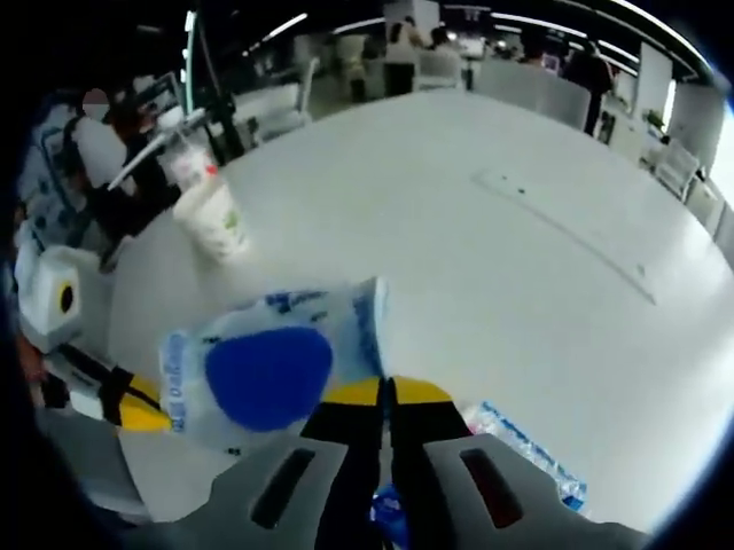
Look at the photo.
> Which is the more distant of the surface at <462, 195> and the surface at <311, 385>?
the surface at <462, 195>
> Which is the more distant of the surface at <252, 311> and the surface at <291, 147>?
the surface at <291, 147>
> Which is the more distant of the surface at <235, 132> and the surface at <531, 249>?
the surface at <235, 132>
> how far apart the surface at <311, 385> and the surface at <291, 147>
441 millimetres
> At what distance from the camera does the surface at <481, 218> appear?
235 millimetres
